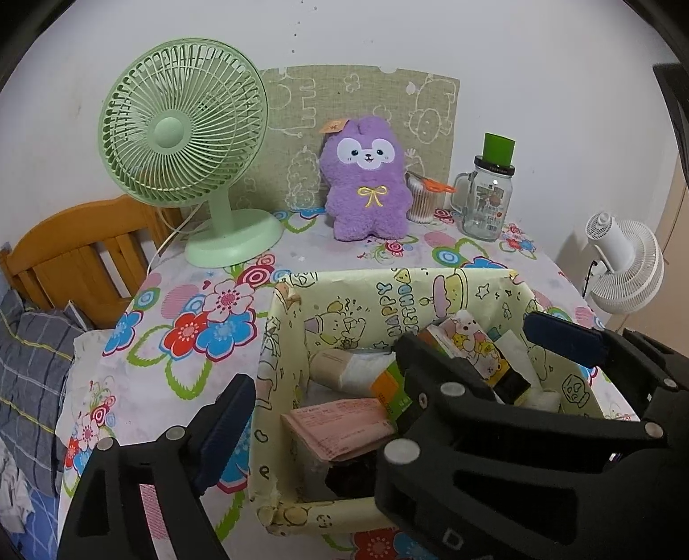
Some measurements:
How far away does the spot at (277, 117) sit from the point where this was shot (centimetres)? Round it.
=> 42 centimetres
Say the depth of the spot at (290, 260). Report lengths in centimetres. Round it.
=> 39 centimetres
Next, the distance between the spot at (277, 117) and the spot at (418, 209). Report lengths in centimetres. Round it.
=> 30 centimetres
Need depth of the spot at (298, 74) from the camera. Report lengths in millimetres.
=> 375 millimetres
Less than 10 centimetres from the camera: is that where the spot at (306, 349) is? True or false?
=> false
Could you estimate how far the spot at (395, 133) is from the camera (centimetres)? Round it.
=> 46 centimetres
